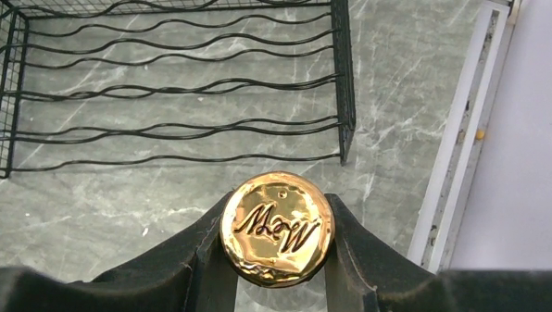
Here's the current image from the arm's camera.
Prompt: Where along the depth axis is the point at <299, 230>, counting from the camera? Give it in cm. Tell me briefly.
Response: It's about 10.2 cm away.

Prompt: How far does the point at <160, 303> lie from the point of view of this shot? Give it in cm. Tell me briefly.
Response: Approximately 6.5 cm.

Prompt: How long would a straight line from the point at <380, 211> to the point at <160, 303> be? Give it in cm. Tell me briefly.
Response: Somewhere around 37.2 cm.

